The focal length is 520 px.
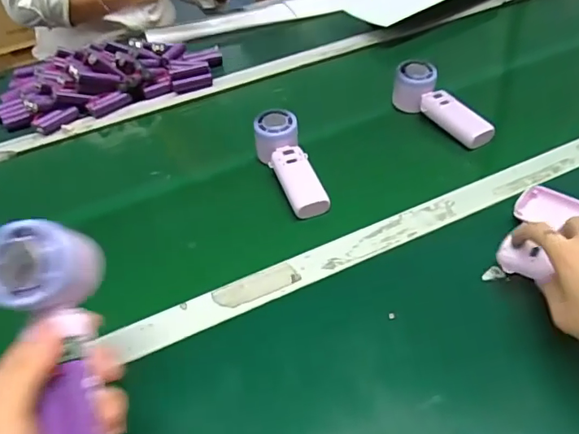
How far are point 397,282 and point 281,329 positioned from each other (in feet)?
0.416

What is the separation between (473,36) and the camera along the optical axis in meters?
1.032

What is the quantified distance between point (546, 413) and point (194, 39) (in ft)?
2.949

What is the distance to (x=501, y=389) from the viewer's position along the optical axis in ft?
1.380

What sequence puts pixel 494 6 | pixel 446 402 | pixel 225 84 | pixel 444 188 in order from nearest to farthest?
pixel 446 402
pixel 444 188
pixel 225 84
pixel 494 6

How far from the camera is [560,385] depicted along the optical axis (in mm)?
416

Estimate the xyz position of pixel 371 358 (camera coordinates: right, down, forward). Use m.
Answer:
(0.071, 0.123, 0.455)

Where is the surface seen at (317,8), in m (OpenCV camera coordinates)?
(0.055, -0.408, 1.022)

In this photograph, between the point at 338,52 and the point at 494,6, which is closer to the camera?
the point at 338,52

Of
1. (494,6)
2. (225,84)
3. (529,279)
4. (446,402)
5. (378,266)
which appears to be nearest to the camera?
(446,402)

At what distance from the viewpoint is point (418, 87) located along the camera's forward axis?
28.25 inches

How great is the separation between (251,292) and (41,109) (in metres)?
0.495

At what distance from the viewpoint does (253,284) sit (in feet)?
1.729

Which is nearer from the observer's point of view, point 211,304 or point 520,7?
point 211,304

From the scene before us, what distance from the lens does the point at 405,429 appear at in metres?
0.404

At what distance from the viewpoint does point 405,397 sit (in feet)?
1.396

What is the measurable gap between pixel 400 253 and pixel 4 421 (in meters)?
0.382

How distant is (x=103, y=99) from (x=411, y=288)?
567 mm

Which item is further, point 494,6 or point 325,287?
point 494,6

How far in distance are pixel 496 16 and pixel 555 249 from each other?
0.764 m

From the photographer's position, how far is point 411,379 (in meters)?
0.438

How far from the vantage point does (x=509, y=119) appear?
1.138 metres

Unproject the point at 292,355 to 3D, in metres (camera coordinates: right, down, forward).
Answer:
(0.003, 0.123, 0.463)
